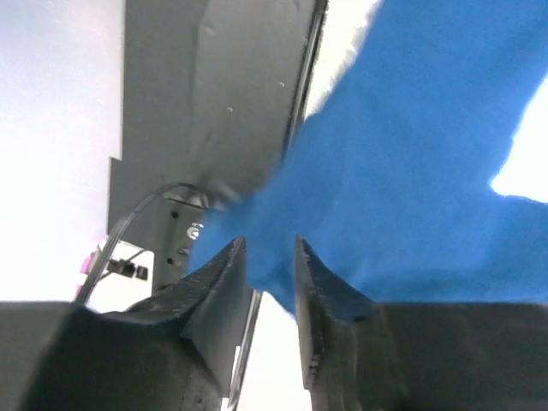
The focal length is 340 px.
Input: distance point (276, 68) and point (47, 274)
(Unit: cm) Reply in plain English.
Output: Estimated: 27.7cm.
Input: Between point (201, 385) and point (47, 274), which is nearer the lens? Reply in plain English.
Output: Point (201, 385), it seems.
Input: Determine whether point (276, 68) is located at a distance greater than 9cm from the camera.
Output: Yes.
